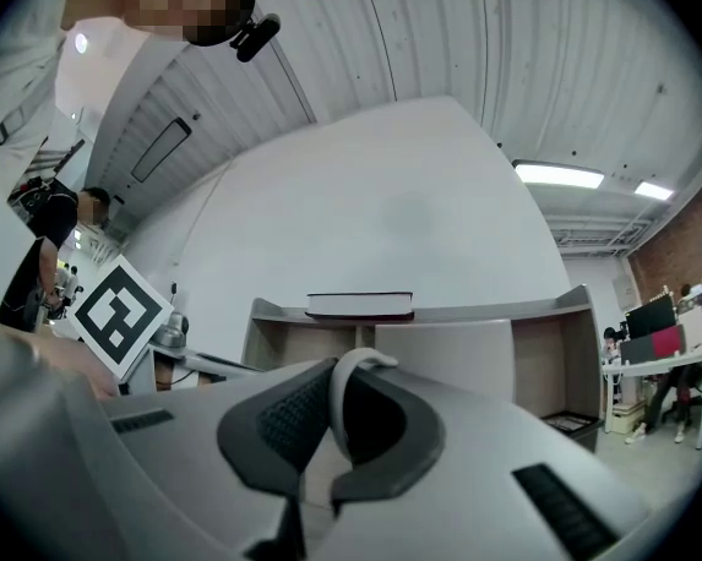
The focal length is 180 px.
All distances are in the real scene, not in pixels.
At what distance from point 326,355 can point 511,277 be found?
0.58 meters

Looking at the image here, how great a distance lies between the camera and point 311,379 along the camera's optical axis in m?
0.08

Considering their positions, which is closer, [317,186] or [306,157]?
[317,186]

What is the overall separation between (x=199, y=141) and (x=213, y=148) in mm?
185

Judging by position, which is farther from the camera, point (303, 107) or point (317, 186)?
point (303, 107)

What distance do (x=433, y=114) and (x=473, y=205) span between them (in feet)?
2.72

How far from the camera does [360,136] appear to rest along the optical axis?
927 millimetres

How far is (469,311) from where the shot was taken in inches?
17.61

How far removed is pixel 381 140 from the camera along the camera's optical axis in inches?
33.76

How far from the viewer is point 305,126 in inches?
48.78

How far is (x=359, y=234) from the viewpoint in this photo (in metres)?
0.65

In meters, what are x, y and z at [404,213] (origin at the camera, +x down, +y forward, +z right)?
(-0.238, 0.627, 0.195)

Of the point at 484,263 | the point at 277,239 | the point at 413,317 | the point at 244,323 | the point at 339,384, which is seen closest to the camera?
the point at 339,384

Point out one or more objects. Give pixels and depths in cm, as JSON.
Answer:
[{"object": "handle", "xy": [338, 391], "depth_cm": 9.2}]

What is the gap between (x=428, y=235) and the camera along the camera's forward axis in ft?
1.87

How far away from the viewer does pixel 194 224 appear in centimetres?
112.6

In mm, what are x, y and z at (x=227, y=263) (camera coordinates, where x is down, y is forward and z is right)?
(-77, 803, -610)

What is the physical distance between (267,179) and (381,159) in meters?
0.72
